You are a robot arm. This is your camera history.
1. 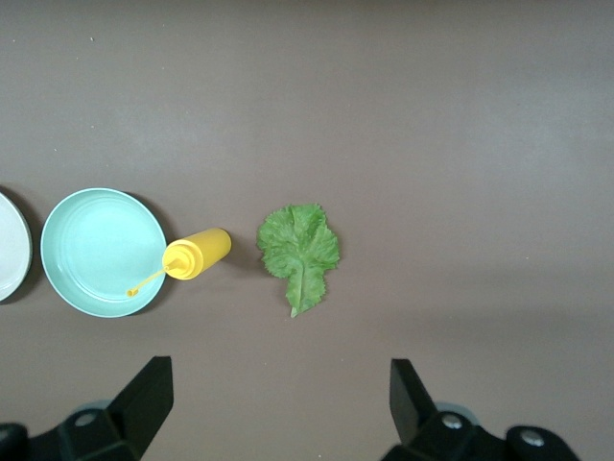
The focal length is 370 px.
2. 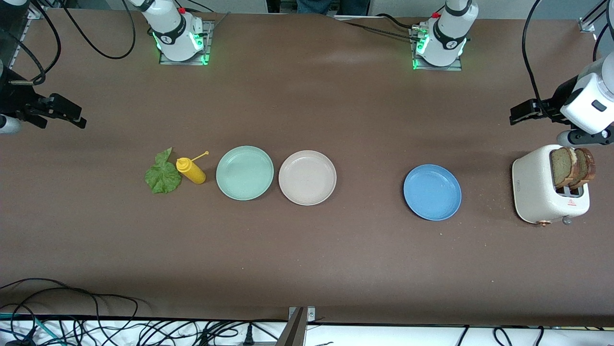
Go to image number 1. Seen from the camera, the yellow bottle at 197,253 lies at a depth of 42.8 cm.
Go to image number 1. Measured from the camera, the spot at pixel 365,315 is 56.8 cm away.
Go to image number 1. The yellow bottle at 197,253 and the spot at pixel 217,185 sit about 16.2 cm from each other.
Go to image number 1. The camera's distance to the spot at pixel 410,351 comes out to 57.0 cm.
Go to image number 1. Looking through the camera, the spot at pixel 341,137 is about 53.7 cm away.
